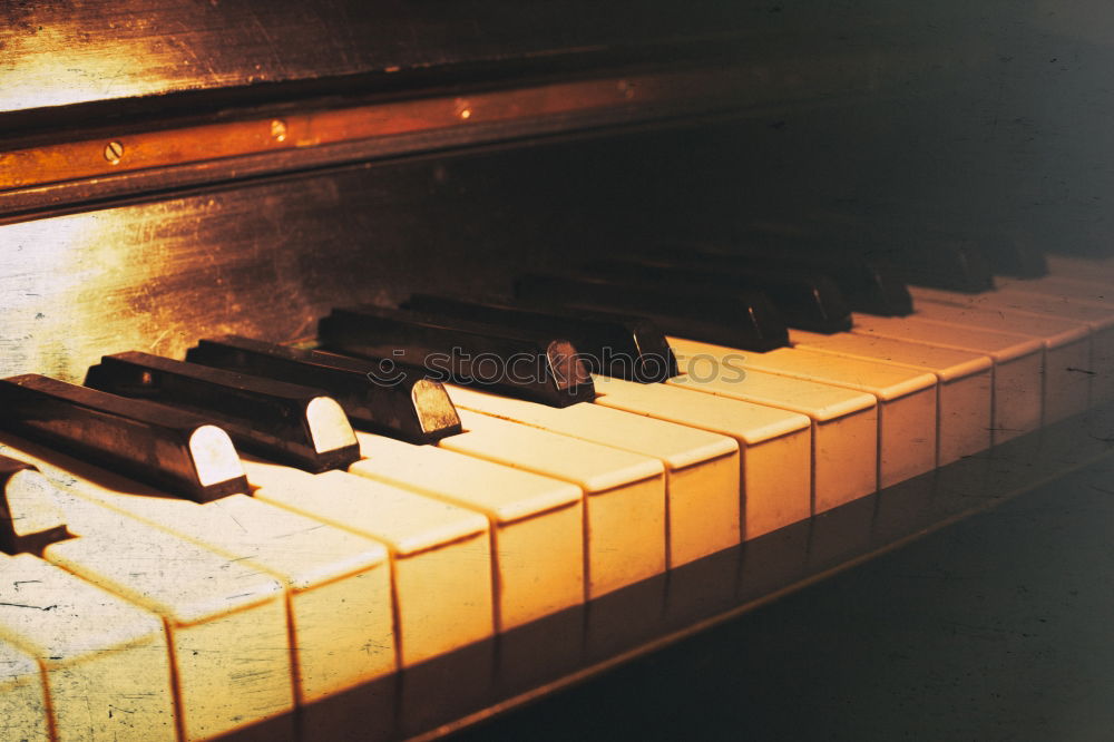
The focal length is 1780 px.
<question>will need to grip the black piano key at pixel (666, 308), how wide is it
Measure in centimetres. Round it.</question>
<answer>About 1cm</answer>
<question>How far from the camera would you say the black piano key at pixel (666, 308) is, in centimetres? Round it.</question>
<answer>About 47cm</answer>
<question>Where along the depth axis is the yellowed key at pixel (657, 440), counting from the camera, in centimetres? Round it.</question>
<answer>About 37cm</answer>
